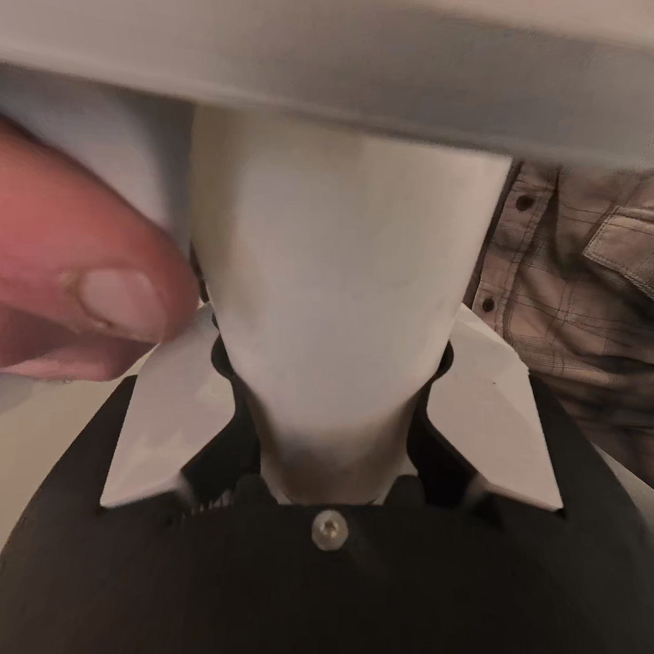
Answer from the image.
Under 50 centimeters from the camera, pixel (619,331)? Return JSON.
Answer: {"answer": true}
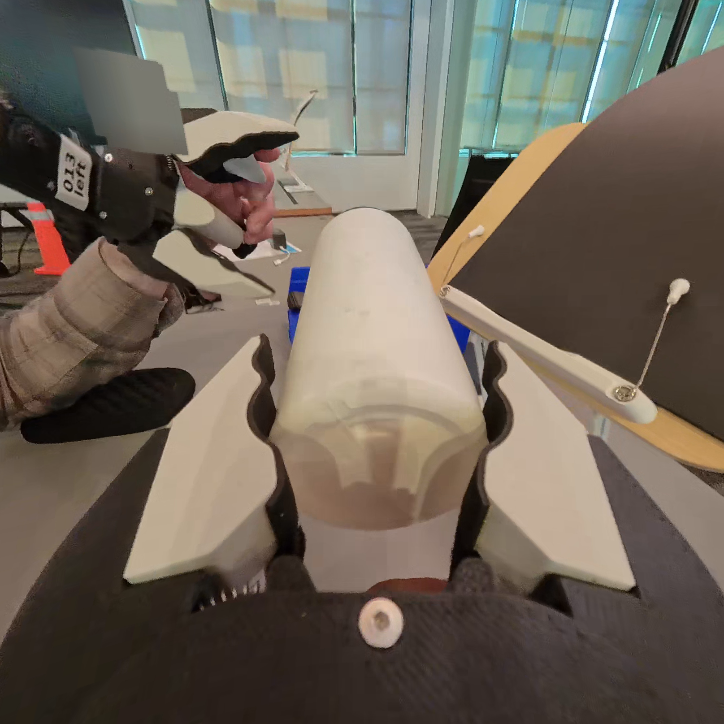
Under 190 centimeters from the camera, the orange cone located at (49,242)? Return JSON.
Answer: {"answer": false}
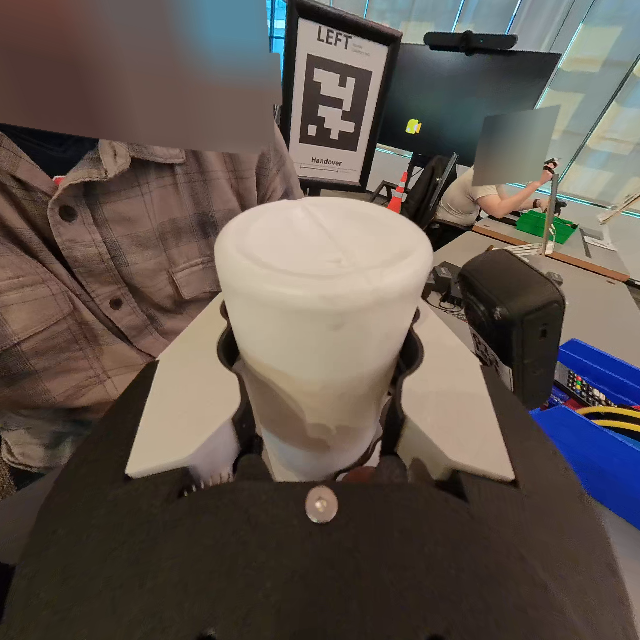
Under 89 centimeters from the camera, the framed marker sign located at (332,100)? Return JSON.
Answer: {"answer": true}
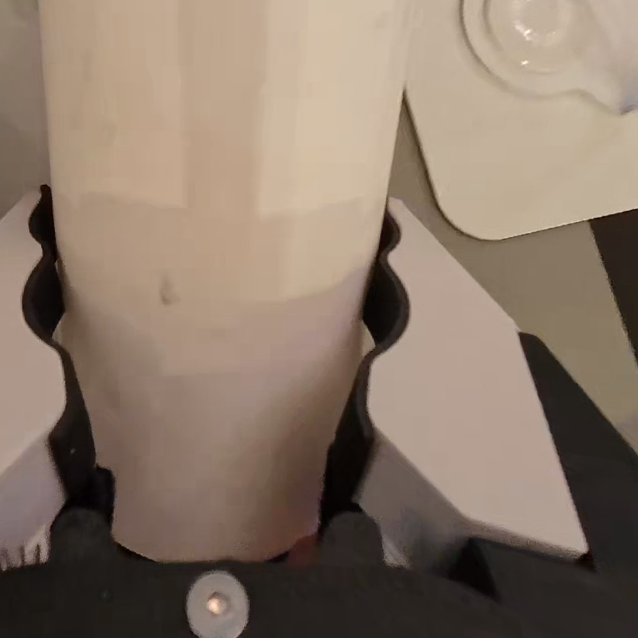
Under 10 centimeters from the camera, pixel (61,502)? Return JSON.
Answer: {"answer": true}
